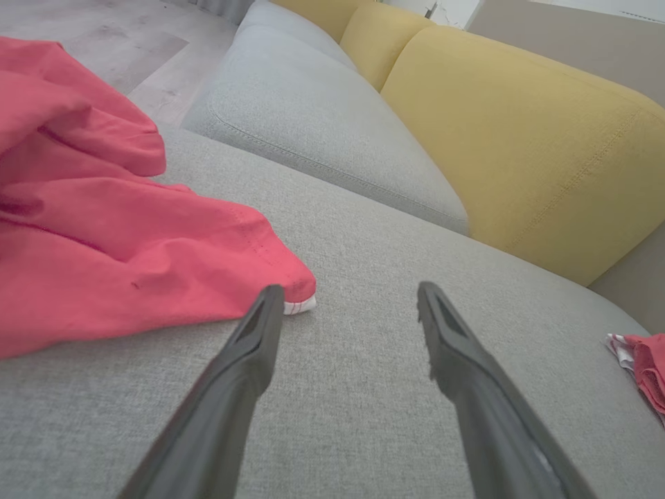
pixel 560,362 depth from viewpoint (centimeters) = 28.9
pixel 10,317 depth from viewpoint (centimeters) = 12.0
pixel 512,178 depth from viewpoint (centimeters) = 68.4
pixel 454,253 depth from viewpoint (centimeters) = 38.1
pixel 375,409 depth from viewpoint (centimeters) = 17.6
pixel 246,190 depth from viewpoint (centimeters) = 29.1
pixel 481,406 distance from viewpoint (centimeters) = 6.4
